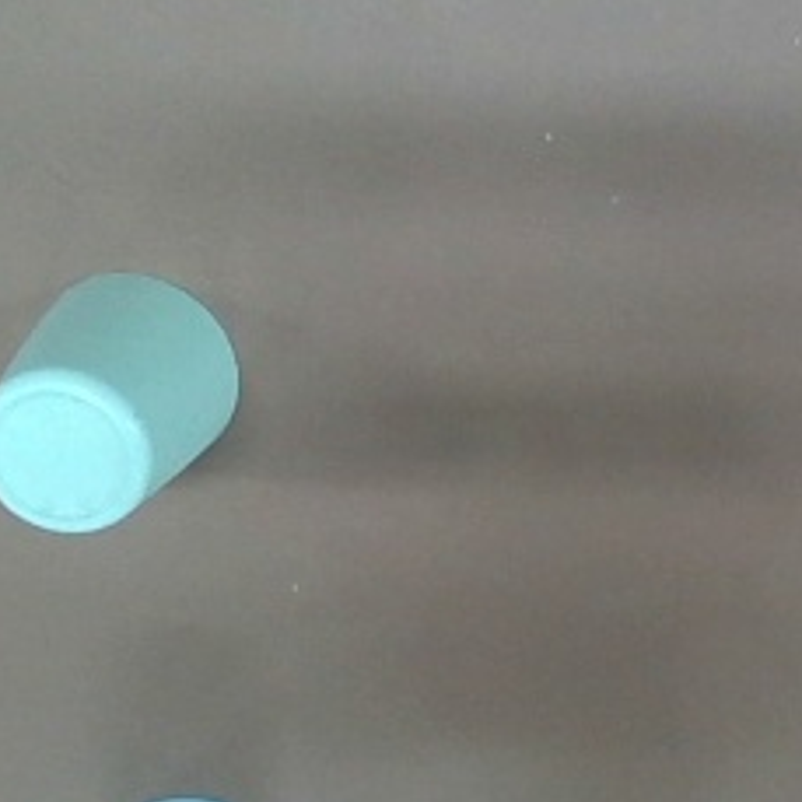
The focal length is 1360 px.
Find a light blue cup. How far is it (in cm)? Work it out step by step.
Pixel: (117, 393)
Opposite edges: (32, 335), (173, 476)
Apparent span = √((173 − 32)² + (476 − 335)²) = 199 px
Real span ≈ 6.5 cm
Distance from the camera = focal length × real span ÷ apparent span = 1360 × 6.5 ÷ 199 = 44.4 cm
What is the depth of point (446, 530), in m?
0.523
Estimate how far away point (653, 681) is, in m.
0.544
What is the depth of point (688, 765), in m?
0.557
